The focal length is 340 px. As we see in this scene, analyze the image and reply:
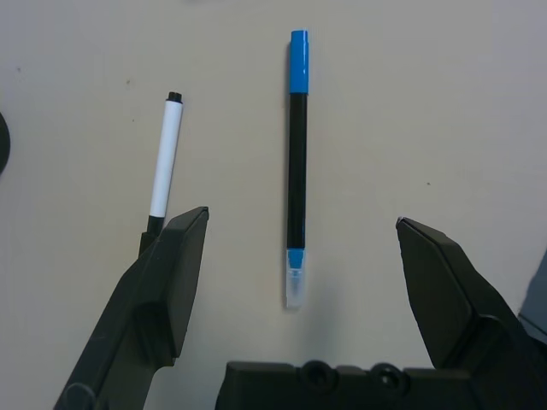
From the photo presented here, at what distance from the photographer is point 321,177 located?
0.653 feet

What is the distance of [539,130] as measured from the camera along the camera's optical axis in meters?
0.177

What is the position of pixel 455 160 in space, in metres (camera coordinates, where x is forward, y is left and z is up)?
(0.186, -0.101, 0.026)

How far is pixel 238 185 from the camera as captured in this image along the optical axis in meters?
0.208

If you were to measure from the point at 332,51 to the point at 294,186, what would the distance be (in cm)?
8.1

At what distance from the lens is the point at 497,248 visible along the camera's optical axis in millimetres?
184

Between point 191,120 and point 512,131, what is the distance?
18.3cm

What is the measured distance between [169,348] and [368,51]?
18.0cm

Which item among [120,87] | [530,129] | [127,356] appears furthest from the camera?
[120,87]

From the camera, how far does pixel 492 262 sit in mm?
185

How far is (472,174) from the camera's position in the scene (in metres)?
0.185

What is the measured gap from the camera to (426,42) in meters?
0.184

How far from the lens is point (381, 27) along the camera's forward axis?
187mm

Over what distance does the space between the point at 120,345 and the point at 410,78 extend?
0.619ft

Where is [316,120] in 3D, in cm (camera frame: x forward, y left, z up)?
(19.7, -2.5, 5.1)

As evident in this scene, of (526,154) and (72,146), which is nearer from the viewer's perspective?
(526,154)

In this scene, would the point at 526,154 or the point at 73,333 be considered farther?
the point at 73,333

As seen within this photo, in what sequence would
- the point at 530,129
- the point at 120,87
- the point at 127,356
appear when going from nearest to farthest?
the point at 127,356, the point at 530,129, the point at 120,87

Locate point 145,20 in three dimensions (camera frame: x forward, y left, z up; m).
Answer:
(0.209, 0.080, 0.116)

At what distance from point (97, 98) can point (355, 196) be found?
177 millimetres

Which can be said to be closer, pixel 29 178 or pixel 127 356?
pixel 127 356

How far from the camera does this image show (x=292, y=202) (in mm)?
194

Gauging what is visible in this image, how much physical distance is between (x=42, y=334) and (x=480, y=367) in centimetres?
27.7
